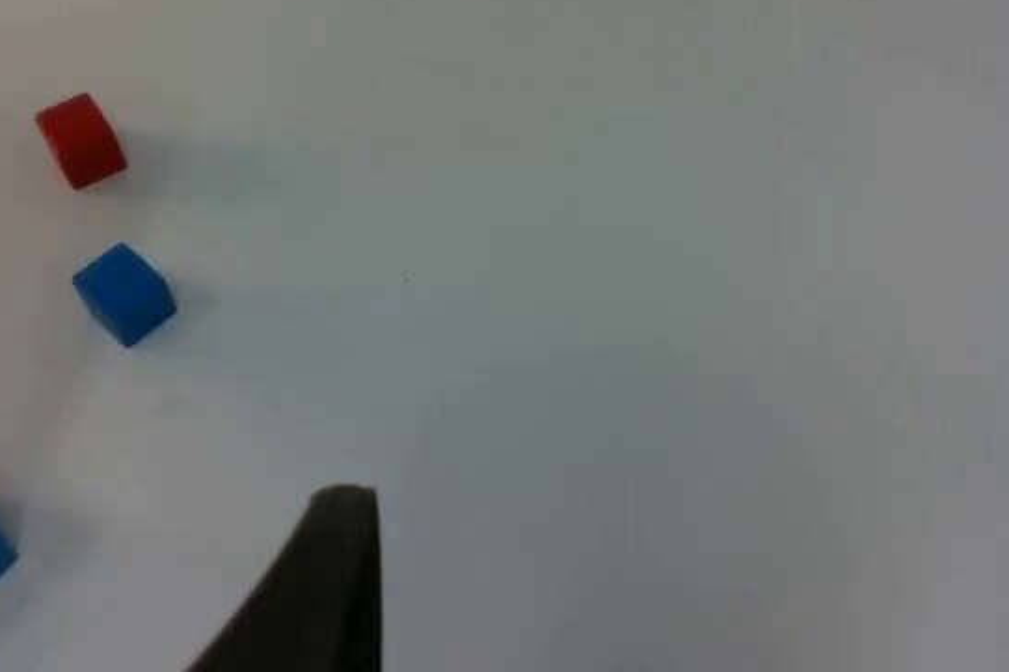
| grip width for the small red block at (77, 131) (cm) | 2.8 |
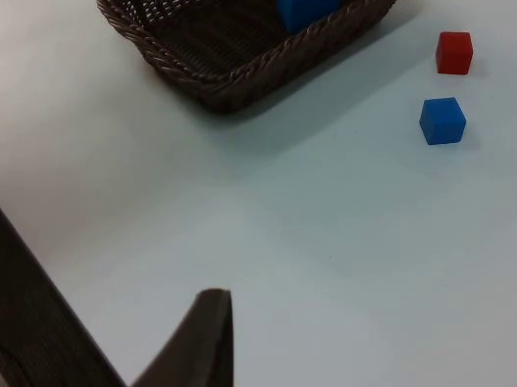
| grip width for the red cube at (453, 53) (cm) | 3.2 |
